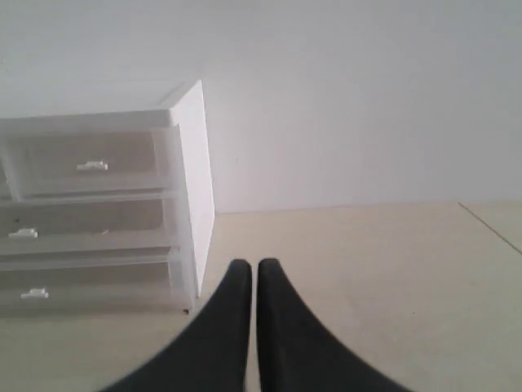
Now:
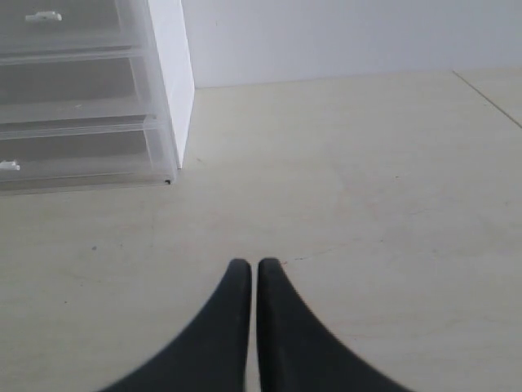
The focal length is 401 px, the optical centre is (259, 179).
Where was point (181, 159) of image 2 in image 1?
[200, 287]
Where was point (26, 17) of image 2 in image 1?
[77, 166]
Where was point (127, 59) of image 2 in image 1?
[160, 200]
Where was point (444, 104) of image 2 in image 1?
[453, 236]
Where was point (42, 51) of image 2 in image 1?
[86, 192]
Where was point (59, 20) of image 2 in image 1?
[106, 169]
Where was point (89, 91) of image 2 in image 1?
[122, 225]
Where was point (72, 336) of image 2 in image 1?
out of view
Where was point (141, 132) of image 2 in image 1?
[165, 264]
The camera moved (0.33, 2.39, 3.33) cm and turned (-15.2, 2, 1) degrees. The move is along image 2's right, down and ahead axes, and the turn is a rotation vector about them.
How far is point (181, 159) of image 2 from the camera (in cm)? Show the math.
In image 1: (200, 287)
Lens distortion: small
With the camera's turn undone = (200, 287) rotated by (15.2, -2, -1) degrees = (189, 179)
Parallax in y = 179 − 159 = 20 px
Pixels from centre = 179 − 179 = 0 px
Depth = (focal length × move down − pixels from centre × move ahead) / parallax = (401 × 2.39 − 0 × 3.33) / 20 = (958.39 − 0) / 20 = 958.39 / 20 = 47.9 cm
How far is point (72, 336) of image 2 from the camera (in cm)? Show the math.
In image 1: out of view, so can't triangulate
Estimated depth ≈ 30.0 cm
